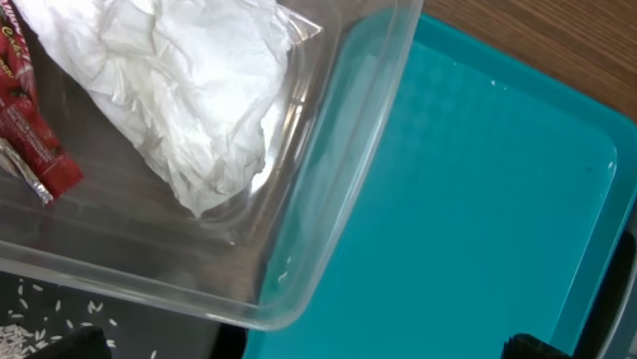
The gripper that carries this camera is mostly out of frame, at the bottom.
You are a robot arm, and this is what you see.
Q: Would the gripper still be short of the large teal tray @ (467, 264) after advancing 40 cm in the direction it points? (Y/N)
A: N.
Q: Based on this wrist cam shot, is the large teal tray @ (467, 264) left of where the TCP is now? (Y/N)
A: N.
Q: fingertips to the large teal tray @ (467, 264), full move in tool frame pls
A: Right by 13.4 cm, down by 12.4 cm, forward by 21.6 cm.
